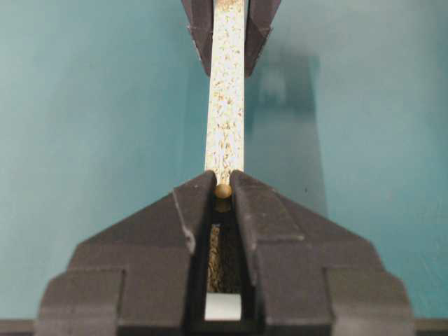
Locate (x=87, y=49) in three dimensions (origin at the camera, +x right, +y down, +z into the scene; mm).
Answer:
(-67, -62, 227)

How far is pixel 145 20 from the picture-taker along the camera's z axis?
234 mm

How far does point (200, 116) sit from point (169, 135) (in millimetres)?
17

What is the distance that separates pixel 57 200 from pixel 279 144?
97 millimetres

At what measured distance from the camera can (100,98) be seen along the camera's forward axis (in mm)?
214

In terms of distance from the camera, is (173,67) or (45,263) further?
(173,67)

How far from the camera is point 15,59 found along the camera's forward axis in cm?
22.6

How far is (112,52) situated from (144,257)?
16.9 cm

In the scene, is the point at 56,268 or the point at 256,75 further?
the point at 256,75

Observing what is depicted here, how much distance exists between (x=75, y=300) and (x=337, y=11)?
20.6cm

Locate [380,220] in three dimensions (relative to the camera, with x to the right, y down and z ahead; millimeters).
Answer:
(63, 18, 181)

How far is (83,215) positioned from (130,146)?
36 millimetres

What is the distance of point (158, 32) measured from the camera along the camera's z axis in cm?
23.0

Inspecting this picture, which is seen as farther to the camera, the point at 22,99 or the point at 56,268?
the point at 22,99

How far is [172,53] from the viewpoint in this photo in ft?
0.74

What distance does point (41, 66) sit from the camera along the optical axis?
0.734 feet

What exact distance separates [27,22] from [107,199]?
0.373 ft

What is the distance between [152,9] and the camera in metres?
0.24

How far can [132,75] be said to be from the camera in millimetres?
219

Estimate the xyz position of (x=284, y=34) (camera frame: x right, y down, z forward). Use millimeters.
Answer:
(32, -69, 224)

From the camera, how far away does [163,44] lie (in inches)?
8.94
